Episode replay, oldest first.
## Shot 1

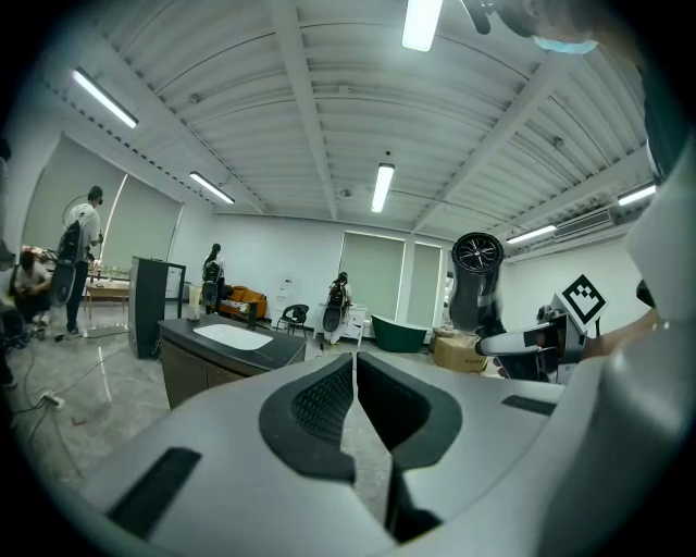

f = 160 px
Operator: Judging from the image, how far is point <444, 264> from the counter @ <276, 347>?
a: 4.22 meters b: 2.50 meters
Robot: a
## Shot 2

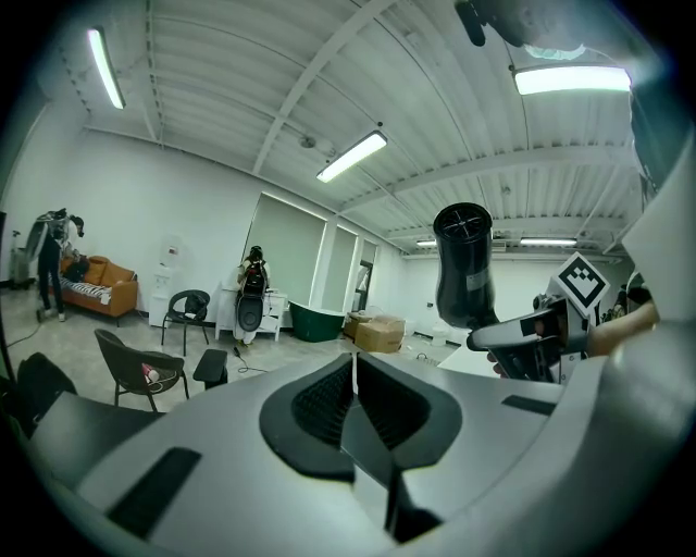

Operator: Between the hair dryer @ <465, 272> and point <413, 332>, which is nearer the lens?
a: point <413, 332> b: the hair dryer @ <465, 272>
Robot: b
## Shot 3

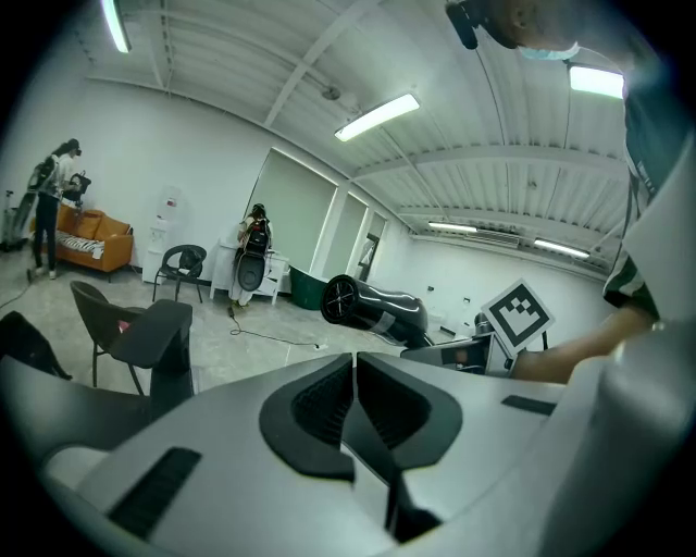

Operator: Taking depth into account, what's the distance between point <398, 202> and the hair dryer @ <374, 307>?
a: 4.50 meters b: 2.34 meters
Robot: a
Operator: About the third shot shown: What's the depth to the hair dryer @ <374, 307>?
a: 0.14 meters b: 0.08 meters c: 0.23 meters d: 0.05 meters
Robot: a
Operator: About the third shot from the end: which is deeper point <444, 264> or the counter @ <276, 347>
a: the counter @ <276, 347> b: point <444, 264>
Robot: b
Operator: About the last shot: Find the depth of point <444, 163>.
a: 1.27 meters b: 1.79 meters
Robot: b
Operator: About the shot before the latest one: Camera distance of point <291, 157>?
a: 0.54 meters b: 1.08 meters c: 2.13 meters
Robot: c
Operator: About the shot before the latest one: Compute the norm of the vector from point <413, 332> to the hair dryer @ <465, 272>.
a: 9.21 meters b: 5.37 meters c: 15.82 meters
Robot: b
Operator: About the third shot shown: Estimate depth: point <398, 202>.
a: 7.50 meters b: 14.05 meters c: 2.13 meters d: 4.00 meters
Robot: d
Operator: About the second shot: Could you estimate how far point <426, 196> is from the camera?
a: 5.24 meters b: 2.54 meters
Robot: b
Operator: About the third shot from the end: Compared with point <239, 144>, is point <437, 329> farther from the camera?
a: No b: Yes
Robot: b
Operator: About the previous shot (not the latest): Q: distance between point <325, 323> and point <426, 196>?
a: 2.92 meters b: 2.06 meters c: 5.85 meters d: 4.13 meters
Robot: a
